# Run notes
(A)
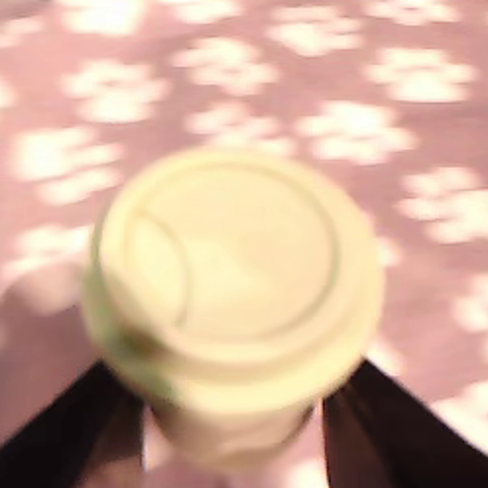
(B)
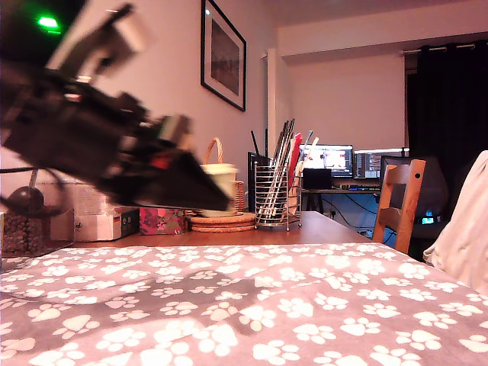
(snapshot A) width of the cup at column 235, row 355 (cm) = 3.3
